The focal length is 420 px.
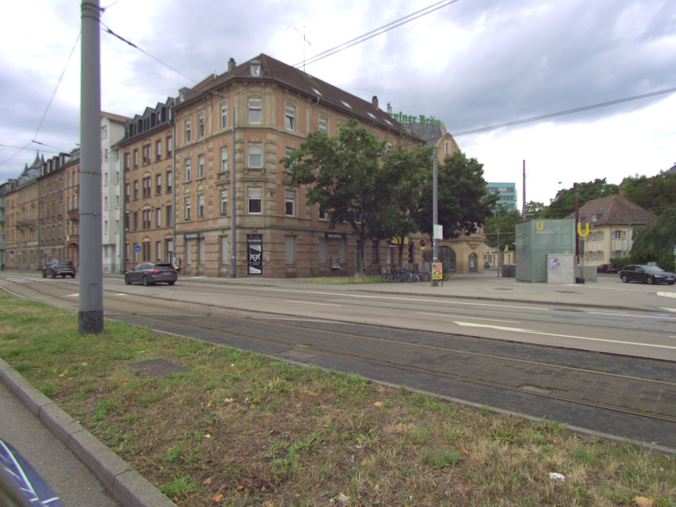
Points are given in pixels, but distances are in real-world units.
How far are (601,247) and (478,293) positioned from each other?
60.9 meters

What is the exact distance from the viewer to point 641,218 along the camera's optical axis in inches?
2651

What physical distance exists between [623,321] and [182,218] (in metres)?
36.6

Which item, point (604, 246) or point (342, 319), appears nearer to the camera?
point (342, 319)

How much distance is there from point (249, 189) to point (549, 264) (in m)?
22.4

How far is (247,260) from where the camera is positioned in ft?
111

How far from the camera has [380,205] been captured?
115 ft

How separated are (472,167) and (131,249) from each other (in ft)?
121

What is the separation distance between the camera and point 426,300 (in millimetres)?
17143

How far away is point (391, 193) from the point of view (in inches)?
1115

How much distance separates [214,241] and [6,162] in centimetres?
1742

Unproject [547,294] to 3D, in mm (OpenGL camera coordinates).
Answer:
(9219, -1748, -18409)

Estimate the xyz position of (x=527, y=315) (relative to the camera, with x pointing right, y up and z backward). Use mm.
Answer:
(5319, -1696, -11746)

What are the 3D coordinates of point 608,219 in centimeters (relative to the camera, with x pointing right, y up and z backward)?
(4361, 530, -6693)

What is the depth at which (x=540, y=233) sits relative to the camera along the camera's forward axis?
27476 millimetres

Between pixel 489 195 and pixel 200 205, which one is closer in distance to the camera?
pixel 200 205

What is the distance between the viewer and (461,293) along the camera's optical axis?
771 inches

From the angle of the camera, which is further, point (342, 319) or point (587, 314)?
point (587, 314)

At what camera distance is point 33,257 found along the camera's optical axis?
72652mm

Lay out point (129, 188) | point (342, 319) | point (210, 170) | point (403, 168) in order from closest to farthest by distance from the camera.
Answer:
point (342, 319) → point (403, 168) → point (210, 170) → point (129, 188)

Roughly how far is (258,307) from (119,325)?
5610 mm

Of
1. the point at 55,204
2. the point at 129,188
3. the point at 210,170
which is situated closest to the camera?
the point at 210,170

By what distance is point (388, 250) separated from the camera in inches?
1820
